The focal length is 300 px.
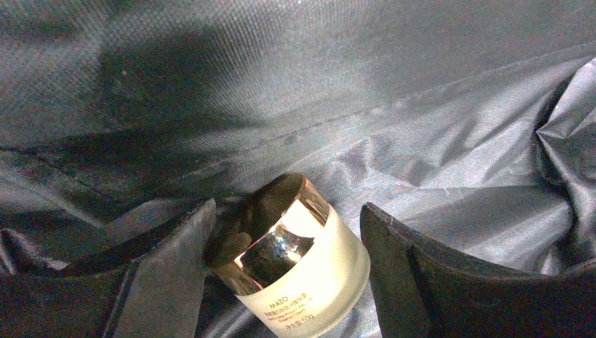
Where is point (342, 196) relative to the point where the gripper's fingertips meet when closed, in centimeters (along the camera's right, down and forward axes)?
(2.8, -0.5, 0.6)

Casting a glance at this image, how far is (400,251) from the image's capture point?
0.095 m

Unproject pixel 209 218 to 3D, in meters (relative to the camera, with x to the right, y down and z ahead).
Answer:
(-0.036, 0.020, 0.133)

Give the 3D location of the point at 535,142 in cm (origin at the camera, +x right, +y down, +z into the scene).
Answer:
(15.4, -1.9, 18.9)

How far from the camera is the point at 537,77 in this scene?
0.493 ft

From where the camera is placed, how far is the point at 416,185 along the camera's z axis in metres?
0.169

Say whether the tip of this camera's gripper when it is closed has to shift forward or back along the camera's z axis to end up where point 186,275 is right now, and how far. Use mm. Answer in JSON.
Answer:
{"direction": "back", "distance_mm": 41}

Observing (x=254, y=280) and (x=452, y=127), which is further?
(x=452, y=127)

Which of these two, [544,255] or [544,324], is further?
[544,255]

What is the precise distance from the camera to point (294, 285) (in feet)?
0.340

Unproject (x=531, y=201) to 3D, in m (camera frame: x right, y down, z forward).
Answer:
(0.148, 0.018, 0.185)

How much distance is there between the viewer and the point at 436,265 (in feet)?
0.240

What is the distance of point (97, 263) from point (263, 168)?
68 millimetres

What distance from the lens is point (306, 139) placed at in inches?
4.79

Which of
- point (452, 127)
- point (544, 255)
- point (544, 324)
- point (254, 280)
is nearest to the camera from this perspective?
point (544, 324)

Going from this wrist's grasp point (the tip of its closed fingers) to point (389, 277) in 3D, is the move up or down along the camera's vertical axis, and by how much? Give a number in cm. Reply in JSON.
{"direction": "down", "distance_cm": 1.9}

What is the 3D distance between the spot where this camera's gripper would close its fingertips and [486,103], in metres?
0.118

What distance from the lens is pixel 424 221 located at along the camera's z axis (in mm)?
169

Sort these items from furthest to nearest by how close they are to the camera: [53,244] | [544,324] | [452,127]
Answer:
[452,127]
[53,244]
[544,324]

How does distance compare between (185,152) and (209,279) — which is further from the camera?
(209,279)

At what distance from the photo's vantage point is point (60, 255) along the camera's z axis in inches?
5.05

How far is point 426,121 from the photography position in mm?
156

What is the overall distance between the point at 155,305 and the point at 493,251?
0.603 ft

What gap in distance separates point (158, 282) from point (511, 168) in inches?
7.97

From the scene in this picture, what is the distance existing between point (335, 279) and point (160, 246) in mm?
60

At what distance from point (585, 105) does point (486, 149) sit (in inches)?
2.83

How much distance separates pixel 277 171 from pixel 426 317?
7.9 cm
